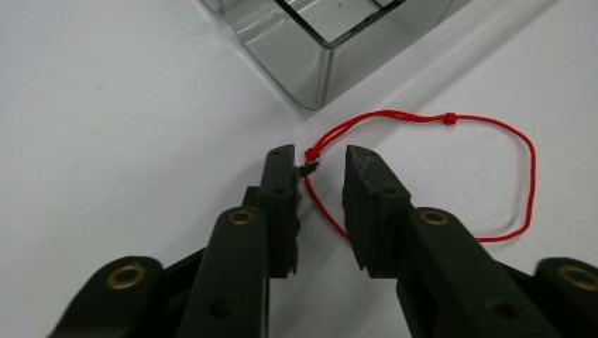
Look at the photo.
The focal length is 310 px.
Prompt: Estimate the distance that separates the white counter located at (x=106, y=106) and the spot at (x=58, y=26). Answer in inches.
Response: Approximately 2.0 inches

Prompt: If I'm looking through this camera, how far away is the spot at (x=536, y=99), in inches?
Response: Approximately 4.9 inches

Prompt: What's the camera's distance to the white counter located at (x=106, y=106), in inches?
Response: Approximately 4.8 inches

